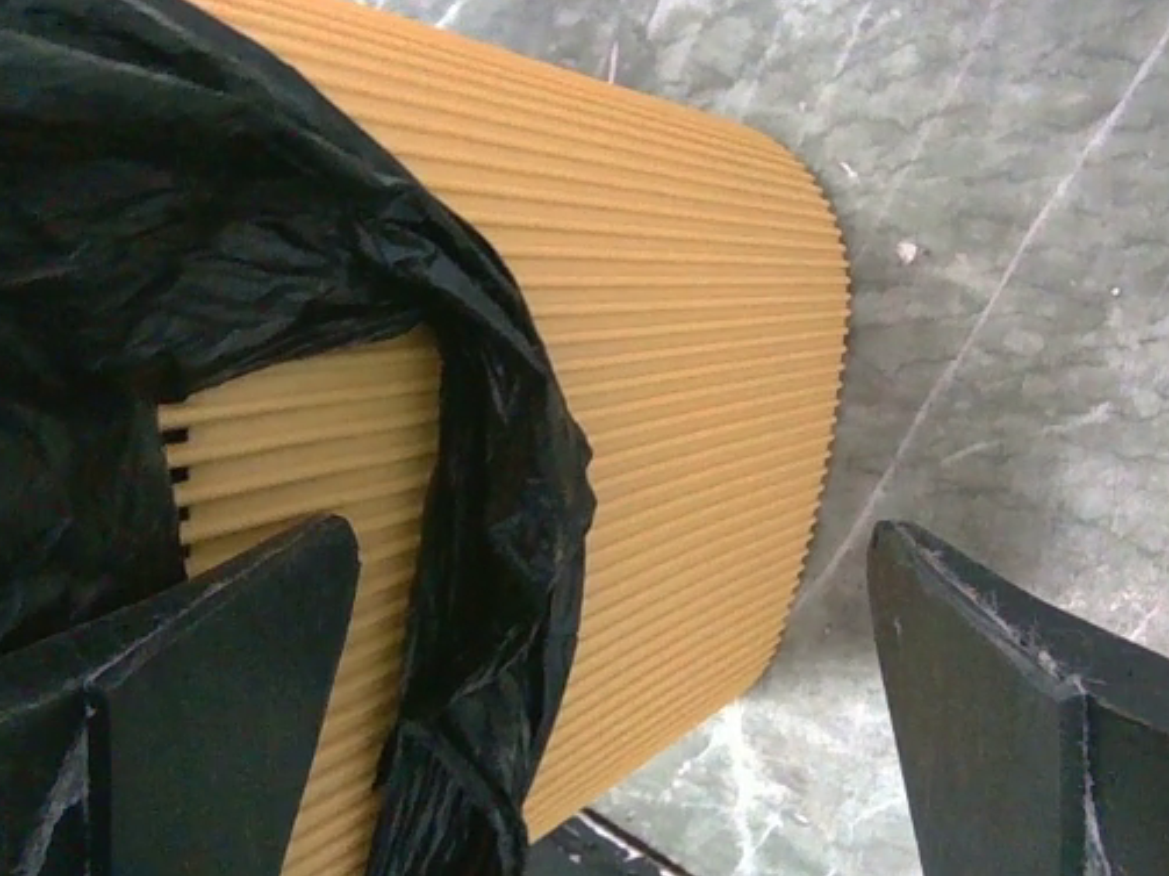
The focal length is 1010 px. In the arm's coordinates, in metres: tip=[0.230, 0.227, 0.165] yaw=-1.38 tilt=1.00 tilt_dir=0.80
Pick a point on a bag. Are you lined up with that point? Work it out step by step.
Bag: pixel (19, 207)
Going straight down, the gripper lands at: (1021, 436)
Error right in the picture ≈ 0.001 m
Error up in the picture ≈ 0.044 m
Picture right, in the arm's axes = (cos(yaw), sin(yaw)) = (cos(-1.38), sin(-1.38)) = (0.190, -0.982)
Picture up, in the arm's axes = (-sin(yaw), cos(yaw)) = (0.982, 0.190)
Move = error right × picture right + error up × picture up = 0.001 × (0.190, -0.982) + 0.044 × (0.982, 0.190) = (0.043, 0.007) m
Target = tip + move = (0.230, 0.227) + (0.043, 0.007) = (0.273, 0.234) m
Distance to move = √(0.043² + 0.007²) = 0.044 m
Lined up (within 0.02 m)? 0.044 ≥ 0.02, so no
